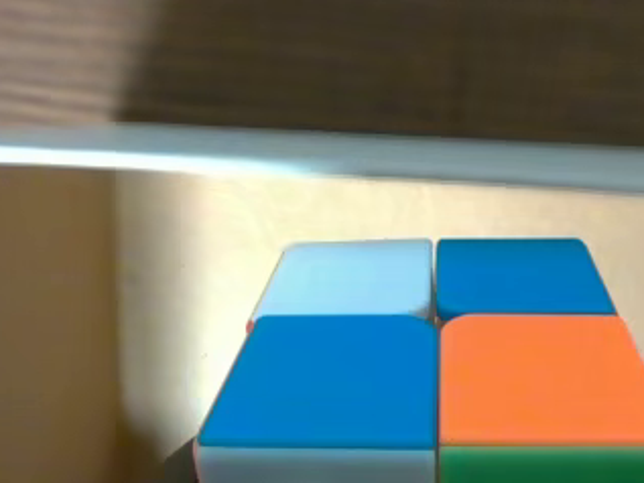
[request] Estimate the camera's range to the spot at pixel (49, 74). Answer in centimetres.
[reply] 22.6
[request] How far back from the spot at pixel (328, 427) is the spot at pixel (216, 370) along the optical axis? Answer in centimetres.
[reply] 16.5
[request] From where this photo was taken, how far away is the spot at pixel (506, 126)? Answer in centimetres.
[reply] 19.9
